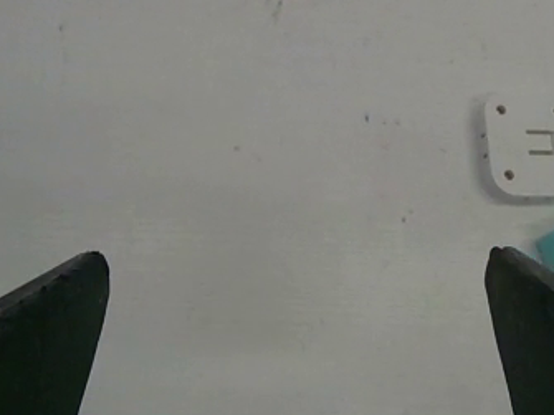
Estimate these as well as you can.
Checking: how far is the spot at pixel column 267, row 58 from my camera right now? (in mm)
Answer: 378 mm
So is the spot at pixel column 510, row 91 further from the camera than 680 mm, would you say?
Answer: no
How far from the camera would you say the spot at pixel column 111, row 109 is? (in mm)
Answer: 365 mm
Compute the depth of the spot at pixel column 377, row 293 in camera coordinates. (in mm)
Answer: 349 mm
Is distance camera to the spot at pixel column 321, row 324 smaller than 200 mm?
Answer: no
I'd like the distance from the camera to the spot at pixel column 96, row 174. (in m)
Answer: 0.356 m
